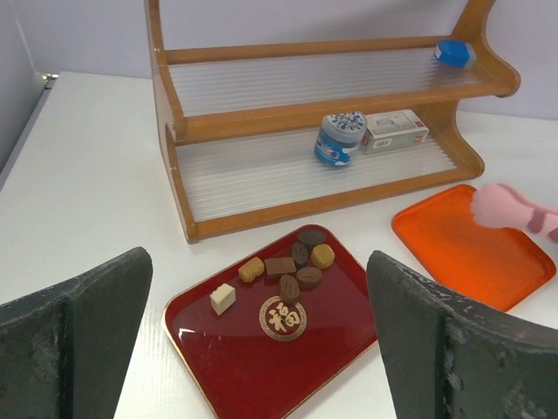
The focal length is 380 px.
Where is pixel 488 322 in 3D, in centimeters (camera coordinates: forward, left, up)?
(7.8, -4.4, -2.3)

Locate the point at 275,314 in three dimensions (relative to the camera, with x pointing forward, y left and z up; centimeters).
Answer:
(43.9, 0.4, -12.3)

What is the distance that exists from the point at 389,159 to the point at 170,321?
0.434 m

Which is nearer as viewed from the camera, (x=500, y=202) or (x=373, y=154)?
(x=500, y=202)

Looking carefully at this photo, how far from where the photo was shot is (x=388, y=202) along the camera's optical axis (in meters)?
0.580

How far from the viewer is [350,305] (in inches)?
18.20

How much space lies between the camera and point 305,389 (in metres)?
0.393

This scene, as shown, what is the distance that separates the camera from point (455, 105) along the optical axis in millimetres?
641

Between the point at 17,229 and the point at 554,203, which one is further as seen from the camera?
the point at 554,203

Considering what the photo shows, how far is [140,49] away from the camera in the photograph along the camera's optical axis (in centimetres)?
62.8

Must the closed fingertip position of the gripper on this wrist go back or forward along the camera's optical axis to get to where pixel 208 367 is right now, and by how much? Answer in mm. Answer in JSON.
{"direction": "forward", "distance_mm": 243}

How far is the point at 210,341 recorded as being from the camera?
0.408 m

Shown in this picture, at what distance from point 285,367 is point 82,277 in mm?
339

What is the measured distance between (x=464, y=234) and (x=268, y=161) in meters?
0.316

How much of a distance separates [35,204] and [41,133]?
0.447 feet

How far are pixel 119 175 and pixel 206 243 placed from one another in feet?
0.552

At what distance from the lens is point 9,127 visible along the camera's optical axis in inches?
22.32

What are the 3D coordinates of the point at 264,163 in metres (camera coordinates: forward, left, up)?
(0.586, 0.022, 0.071)

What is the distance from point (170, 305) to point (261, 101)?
10.08 inches

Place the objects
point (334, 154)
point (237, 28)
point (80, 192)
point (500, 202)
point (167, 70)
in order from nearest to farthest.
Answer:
point (500, 202) → point (167, 70) → point (80, 192) → point (334, 154) → point (237, 28)

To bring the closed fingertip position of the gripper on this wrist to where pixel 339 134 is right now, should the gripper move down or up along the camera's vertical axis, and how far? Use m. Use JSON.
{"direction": "up", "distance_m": 0.126}

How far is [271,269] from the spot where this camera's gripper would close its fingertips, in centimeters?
31.3

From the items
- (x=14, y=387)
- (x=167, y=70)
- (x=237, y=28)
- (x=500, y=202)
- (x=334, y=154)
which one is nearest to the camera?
(x=14, y=387)

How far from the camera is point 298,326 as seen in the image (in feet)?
1.427

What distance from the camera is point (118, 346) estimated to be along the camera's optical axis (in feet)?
0.382

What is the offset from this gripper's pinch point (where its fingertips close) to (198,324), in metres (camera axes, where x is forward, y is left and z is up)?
(0.268, 0.081, -0.110)

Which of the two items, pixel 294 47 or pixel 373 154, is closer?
pixel 294 47
